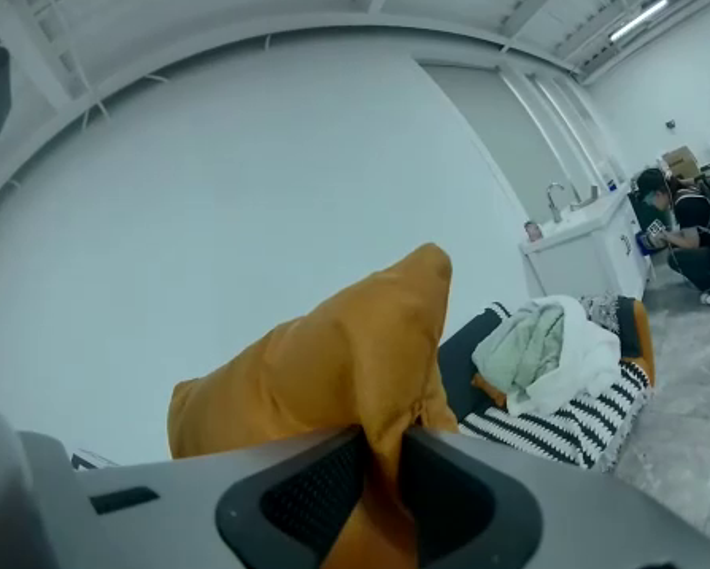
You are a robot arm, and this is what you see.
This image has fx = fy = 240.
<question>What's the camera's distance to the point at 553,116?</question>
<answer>approximately 192.2cm</answer>
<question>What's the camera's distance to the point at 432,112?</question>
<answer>approximately 132.8cm</answer>
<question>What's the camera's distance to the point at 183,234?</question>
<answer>approximately 88.7cm</answer>
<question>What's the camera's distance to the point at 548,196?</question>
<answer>approximately 132.7cm</answer>
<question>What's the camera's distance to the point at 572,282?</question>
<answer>approximately 101.2cm</answer>
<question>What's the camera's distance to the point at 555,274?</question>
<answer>approximately 110.2cm</answer>
